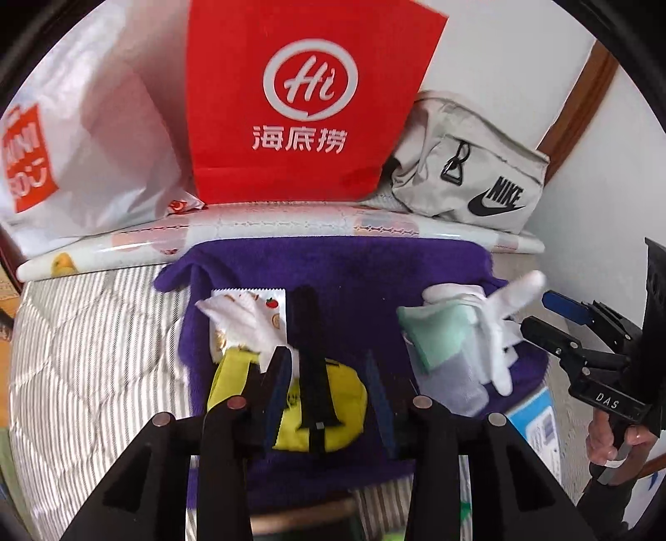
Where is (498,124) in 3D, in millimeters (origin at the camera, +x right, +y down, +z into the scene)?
(241, -234, 247)

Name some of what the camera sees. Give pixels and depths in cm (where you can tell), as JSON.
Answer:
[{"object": "fruit-print wipes packet", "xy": [271, 302], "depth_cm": 21.0}, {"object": "red paper bag", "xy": [308, 104], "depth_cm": 19.2}, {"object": "white plastic bag", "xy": [83, 146]}, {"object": "purple cloth", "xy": [375, 271], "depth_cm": 26.4}, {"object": "rolled printed sheet", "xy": [291, 225], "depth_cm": 23.4}, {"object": "yellow pouch", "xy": [346, 395], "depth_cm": 16.9}]

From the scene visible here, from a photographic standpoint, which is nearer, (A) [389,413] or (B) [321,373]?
(A) [389,413]

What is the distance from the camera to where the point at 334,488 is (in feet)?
0.413

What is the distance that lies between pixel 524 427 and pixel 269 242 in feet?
0.963

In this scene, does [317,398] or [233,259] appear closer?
[317,398]

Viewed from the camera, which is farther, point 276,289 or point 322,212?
point 322,212

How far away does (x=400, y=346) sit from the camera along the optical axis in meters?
0.233

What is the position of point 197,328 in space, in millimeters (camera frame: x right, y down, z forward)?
(-96, 29, 168)

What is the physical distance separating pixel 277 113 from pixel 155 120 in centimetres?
12.5

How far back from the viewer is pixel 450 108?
235 millimetres

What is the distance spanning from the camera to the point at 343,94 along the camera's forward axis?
0.618 feet

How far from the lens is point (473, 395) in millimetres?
199

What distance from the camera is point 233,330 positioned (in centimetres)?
17.8

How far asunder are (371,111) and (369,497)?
35.7cm

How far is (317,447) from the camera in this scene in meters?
0.144

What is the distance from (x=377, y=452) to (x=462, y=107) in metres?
0.384

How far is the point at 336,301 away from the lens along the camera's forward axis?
0.241 metres
